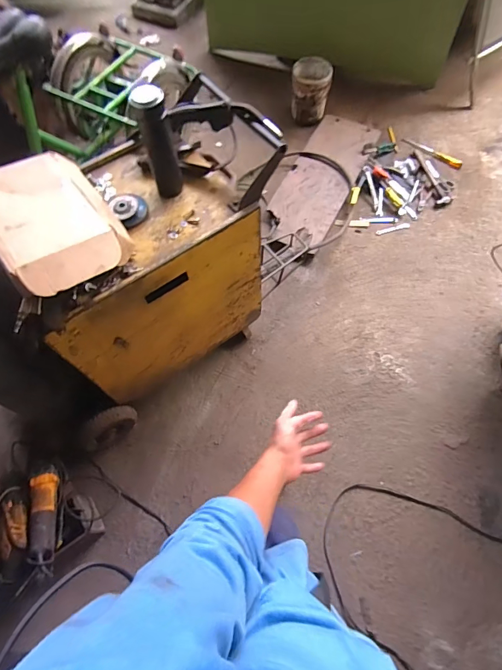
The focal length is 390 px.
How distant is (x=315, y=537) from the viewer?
1251 mm

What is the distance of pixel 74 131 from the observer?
6.999ft

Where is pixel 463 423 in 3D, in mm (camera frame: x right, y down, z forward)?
(740, 307, 1368)

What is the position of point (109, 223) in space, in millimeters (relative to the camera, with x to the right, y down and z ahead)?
(-295, -232, 822)

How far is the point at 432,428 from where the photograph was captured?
1.362m

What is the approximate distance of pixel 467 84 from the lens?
2118 mm

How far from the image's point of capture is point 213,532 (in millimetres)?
346

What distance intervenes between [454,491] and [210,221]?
3.729 feet

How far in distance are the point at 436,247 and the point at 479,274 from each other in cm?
20.7

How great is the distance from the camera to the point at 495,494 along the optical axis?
126.5cm

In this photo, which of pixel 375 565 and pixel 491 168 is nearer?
pixel 375 565

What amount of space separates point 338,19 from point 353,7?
0.097 m

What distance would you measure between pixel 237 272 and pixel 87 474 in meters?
0.872

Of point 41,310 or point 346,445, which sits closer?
point 41,310

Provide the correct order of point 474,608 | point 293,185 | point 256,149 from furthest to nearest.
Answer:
1. point 293,185
2. point 256,149
3. point 474,608

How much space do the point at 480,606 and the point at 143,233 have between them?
139.8 cm

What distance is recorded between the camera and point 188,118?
0.939m

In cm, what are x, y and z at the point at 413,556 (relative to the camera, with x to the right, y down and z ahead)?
(49.4, 67.5, 119.9)

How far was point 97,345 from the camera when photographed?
3.121 feet

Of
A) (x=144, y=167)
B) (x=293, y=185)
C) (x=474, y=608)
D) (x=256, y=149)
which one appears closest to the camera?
(x=144, y=167)

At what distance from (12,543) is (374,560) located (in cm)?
103.9

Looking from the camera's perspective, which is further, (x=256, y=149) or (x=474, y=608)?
(x=256, y=149)

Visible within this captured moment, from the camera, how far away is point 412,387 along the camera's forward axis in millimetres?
1425
